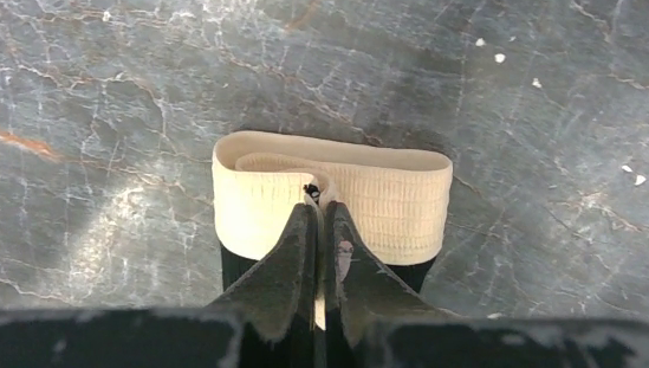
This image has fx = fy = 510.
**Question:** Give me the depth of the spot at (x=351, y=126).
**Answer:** Depth: 16.5 cm.

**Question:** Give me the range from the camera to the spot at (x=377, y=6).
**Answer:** It's 14.3 cm away.

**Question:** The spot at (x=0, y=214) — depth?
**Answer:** I'd say 21.6 cm.

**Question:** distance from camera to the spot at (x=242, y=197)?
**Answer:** The depth is 15.4 cm.

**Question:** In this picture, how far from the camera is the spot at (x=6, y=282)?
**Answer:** 23.9 cm or so.

